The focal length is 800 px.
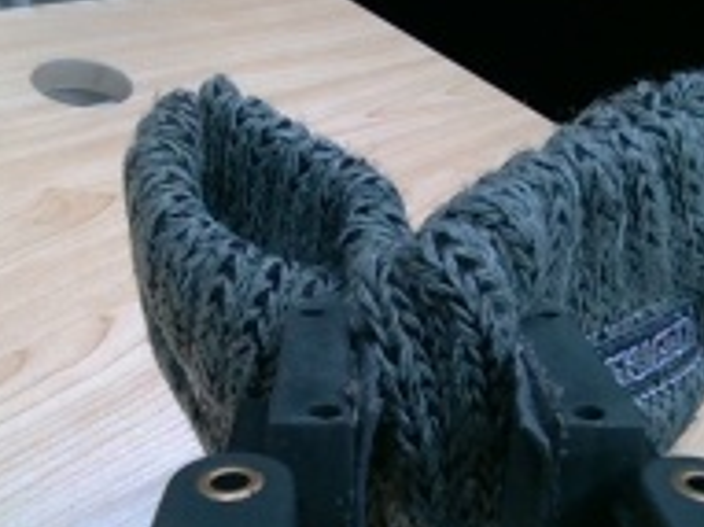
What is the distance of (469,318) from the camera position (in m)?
0.092

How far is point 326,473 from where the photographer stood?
3.05 inches

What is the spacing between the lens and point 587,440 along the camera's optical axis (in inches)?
2.99

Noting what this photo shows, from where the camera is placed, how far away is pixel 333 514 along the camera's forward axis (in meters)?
0.078

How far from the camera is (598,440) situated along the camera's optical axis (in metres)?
0.076

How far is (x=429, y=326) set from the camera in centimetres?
9.4

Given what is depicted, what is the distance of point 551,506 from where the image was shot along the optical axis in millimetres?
78

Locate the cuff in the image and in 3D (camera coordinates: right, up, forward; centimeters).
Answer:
(429, 329), at (0.9, -0.8, 9.4)

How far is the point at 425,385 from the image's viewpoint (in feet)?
0.306

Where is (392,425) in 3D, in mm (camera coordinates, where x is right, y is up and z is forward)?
(5, -19, 92)

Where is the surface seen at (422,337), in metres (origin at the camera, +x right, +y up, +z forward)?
(0.008, -0.009, 0.094)
